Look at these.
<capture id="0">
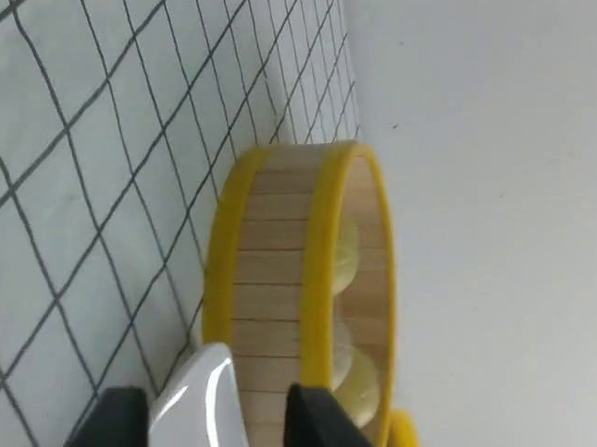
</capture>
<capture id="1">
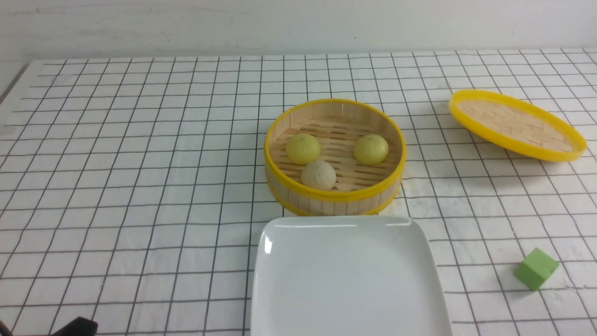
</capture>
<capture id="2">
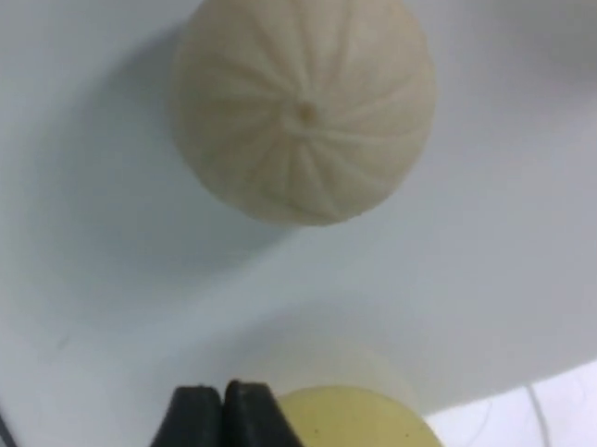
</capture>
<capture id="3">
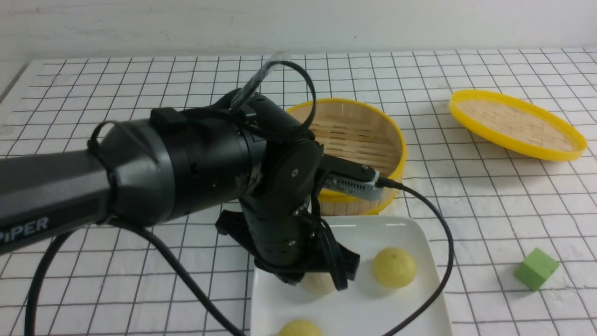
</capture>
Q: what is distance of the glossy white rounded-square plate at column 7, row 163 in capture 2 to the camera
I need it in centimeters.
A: approximately 17.7 centimetres
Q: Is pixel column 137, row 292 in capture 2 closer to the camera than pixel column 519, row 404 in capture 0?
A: yes
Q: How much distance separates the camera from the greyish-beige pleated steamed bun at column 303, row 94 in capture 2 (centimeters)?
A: approximately 14.3 centimetres
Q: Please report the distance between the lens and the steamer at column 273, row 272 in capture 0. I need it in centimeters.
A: approximately 42.4 centimetres
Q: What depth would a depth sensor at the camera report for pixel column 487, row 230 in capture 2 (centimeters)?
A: approximately 19.6 centimetres
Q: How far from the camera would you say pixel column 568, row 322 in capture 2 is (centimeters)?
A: approximately 20.3 centimetres
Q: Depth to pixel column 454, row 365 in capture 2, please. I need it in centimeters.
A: approximately 20.2 centimetres
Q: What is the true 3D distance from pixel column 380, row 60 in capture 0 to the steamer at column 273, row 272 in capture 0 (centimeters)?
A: approximately 47.6 centimetres
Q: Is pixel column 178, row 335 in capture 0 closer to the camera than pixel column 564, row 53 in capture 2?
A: no
